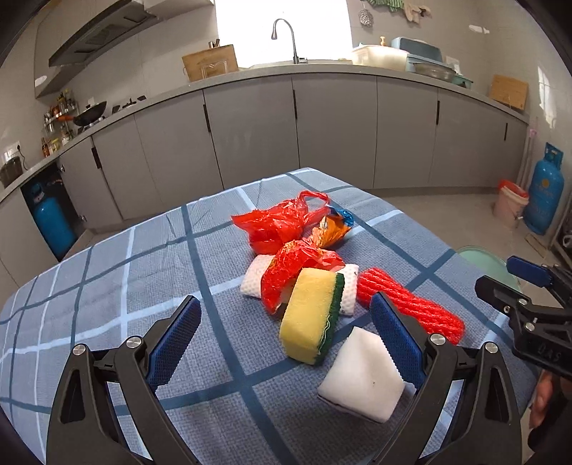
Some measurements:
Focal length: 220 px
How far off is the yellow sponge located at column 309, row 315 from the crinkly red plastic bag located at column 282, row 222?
approximately 13.5 centimeters
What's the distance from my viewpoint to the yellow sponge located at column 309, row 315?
approximately 11.9 centimeters
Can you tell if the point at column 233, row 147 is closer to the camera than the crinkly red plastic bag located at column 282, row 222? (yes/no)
no
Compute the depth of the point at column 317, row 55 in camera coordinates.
approximately 115.1 centimeters
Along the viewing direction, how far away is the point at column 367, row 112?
approximately 93.3 centimeters
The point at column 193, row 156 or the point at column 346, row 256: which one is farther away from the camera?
the point at column 193, row 156
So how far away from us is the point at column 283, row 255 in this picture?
approximately 17.7 centimeters
